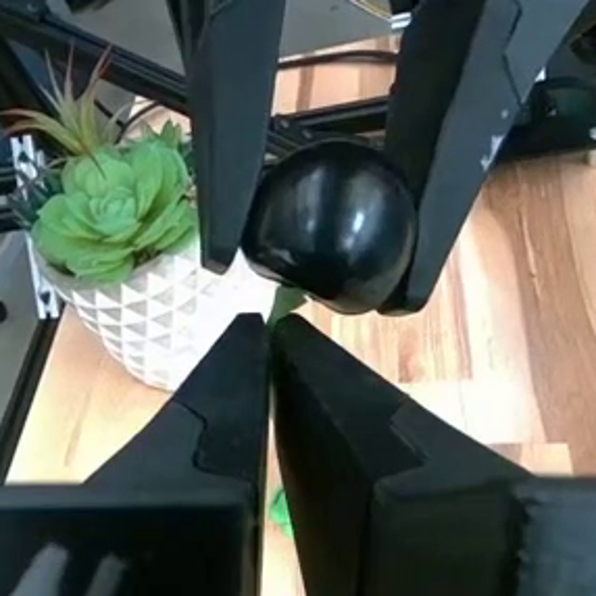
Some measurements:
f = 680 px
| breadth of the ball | 2.8 cm. |
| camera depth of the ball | 10.3 cm. |
